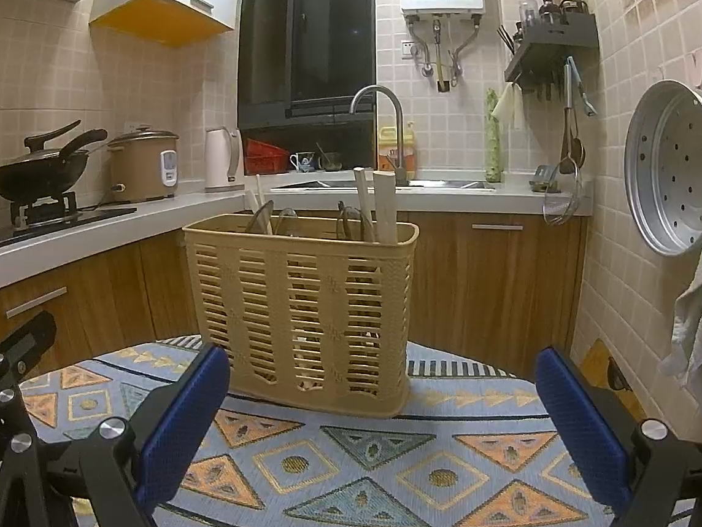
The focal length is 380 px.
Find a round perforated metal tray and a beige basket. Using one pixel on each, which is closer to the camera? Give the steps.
Round perforated metal tray: at (678, 126), depth ≈ 45.2 cm
Beige basket: at (310, 314), depth ≈ 26.9 cm
Comparison: 26.9 < 45.2
Closer to the camera: beige basket
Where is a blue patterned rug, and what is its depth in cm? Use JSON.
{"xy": [447, 523], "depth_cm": 18.1}
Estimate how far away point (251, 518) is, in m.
0.175
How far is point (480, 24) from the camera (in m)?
1.360
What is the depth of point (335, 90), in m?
1.610
